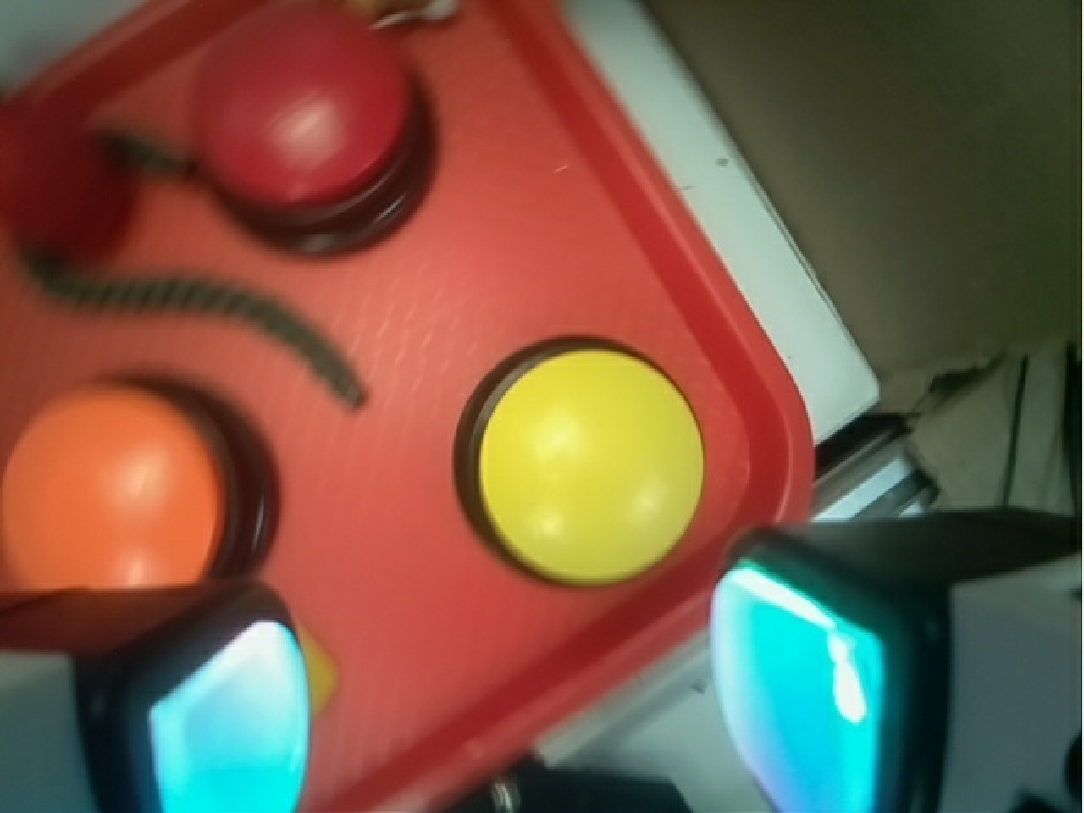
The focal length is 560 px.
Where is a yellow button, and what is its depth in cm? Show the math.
Position in the image: (588, 466)
Edge pixels: (454, 462), (705, 462)
Size in the image = 705 − 454 = 251 px
Physical size ≈ 8.0 cm
Distance from the camera = focal length × physical size / size in the image = 560 × 8.0 / 251 = 17.8 cm
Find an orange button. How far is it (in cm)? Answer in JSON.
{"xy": [109, 490], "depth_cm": 16.0}
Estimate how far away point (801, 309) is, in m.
0.221
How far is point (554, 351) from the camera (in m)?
0.179
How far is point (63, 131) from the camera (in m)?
0.168
